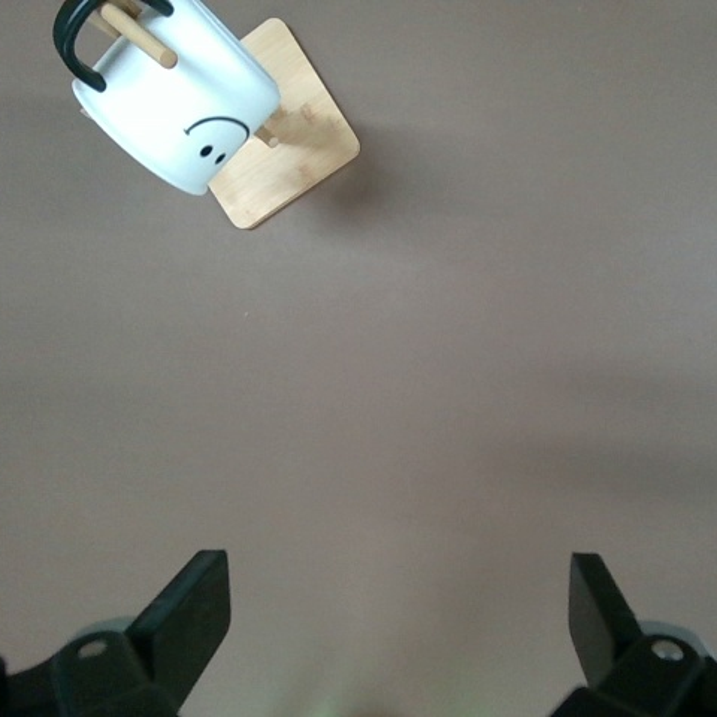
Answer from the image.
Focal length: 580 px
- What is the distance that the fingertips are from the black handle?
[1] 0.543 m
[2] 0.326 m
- [2]
